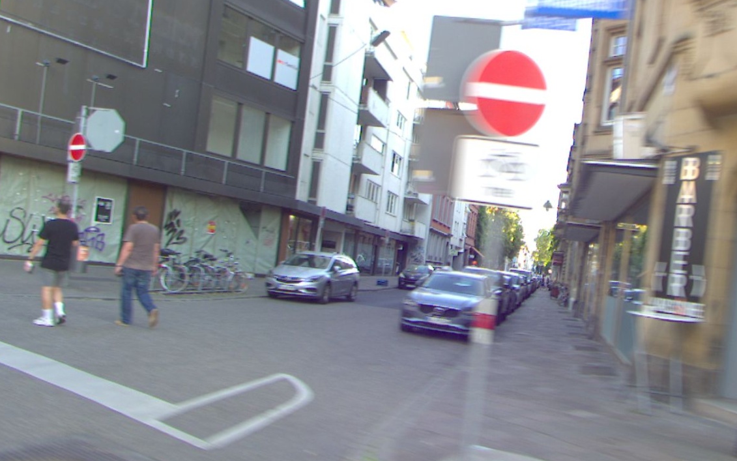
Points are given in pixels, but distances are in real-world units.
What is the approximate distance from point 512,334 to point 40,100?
14.2 m

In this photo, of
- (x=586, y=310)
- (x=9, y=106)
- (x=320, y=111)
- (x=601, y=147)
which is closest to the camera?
(x=601, y=147)

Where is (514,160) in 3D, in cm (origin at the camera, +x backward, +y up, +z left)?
(-427, 46, -99)

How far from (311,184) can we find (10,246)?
1434 centimetres

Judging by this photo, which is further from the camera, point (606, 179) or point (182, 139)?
point (182, 139)

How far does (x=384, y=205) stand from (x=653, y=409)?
123 feet

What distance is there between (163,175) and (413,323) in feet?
36.8

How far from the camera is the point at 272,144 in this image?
1062 inches

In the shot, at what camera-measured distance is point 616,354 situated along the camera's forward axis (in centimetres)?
1160

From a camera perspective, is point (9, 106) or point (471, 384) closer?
point (471, 384)

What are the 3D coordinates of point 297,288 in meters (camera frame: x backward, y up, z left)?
(-18.24, -1.57, 1.92)

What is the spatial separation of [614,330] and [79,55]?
16529 millimetres

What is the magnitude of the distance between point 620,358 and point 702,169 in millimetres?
4510

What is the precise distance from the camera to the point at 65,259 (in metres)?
9.61

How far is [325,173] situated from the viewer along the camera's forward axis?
31.0 metres

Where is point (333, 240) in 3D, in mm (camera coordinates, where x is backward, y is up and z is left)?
(-34128, -554, 1715)

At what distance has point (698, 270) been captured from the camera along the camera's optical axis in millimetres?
7218

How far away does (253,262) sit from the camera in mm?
25238

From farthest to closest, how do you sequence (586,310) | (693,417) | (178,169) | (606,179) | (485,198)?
1. (178,169)
2. (586,310)
3. (606,179)
4. (693,417)
5. (485,198)

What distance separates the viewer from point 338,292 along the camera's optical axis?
19.9m

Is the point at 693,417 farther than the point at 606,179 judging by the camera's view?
No

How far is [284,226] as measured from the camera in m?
26.2

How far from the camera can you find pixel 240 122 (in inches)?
959
